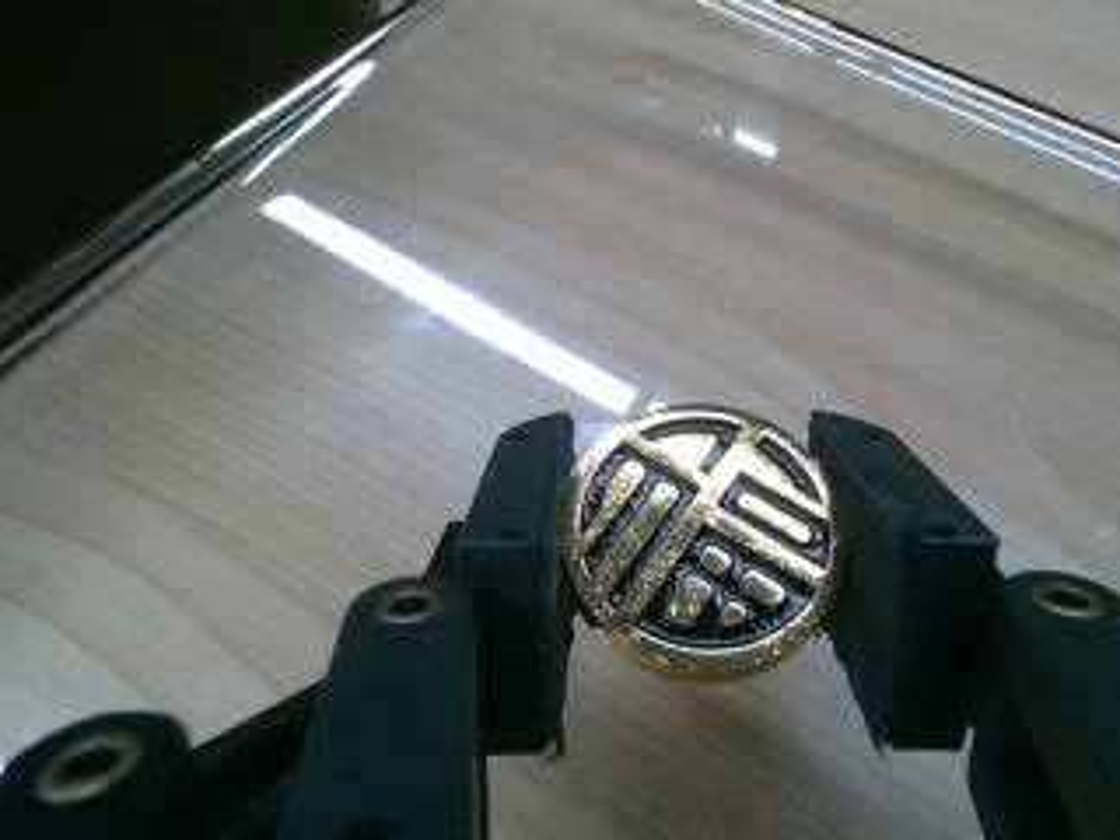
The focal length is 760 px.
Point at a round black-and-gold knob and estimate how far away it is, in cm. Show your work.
Pixel: (701, 540)
Opposite edges: (705, 407), (705, 677)
Size in the image = 677 - 407 = 270 px
Actual size ≈ 3.2 cm
Distance = focal length · actual size / size in the image = 760 · 3.2 / 270 = 9.0 cm
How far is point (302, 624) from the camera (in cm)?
13.3
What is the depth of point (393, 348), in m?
0.17
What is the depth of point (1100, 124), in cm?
20.2
